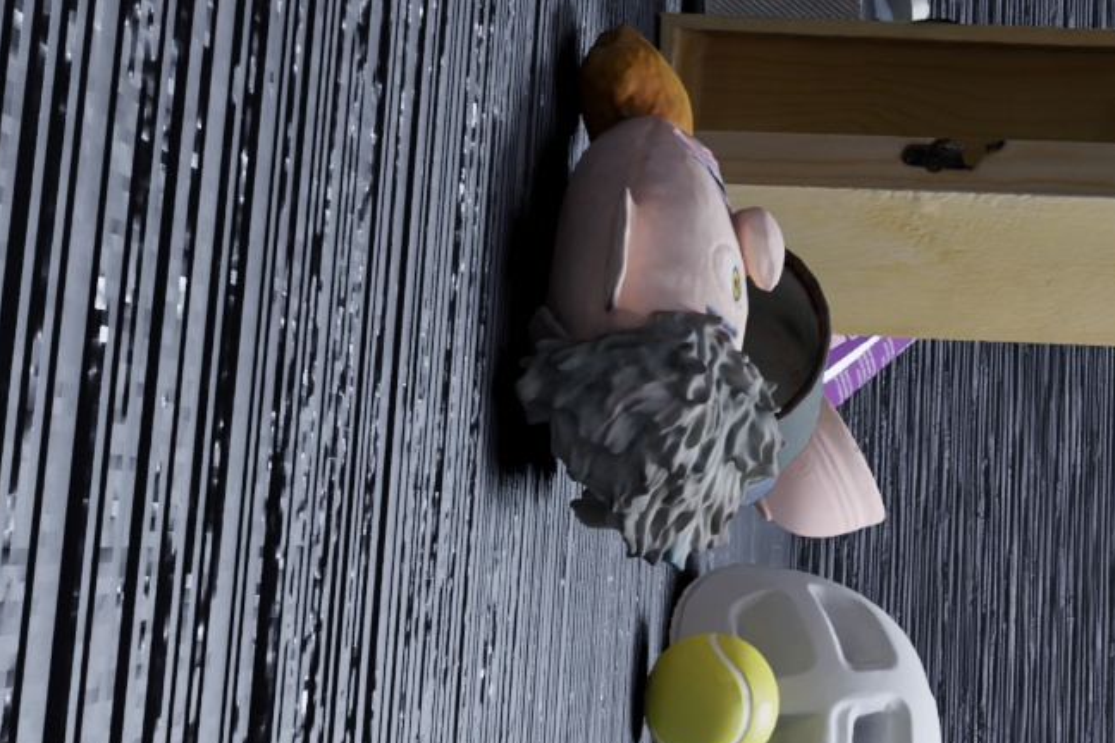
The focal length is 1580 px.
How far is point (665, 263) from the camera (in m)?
0.45
